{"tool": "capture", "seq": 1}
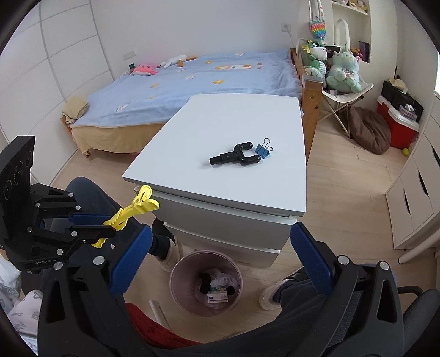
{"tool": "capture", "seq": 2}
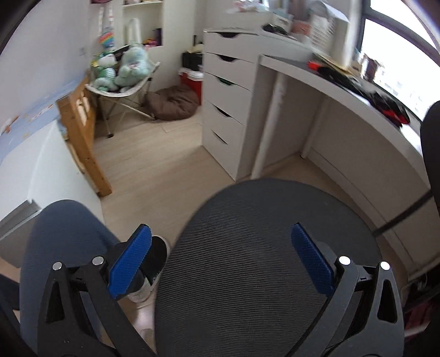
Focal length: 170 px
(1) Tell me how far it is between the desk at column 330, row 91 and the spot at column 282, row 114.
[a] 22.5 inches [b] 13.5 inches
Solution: b
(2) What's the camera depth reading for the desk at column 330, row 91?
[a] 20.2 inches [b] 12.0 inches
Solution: b
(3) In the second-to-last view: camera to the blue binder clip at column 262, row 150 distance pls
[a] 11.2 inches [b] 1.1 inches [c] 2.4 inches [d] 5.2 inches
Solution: a
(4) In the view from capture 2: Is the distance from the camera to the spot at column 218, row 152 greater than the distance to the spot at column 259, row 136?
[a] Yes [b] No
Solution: a
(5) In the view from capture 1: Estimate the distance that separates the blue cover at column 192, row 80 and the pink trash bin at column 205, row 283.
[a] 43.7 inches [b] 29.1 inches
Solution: a
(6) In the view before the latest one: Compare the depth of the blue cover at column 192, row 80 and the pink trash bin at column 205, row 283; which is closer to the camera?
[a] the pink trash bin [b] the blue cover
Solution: a
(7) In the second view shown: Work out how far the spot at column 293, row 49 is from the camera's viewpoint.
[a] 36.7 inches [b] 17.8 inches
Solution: b
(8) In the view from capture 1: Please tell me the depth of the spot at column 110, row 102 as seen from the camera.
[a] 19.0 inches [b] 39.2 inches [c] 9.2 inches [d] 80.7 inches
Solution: b
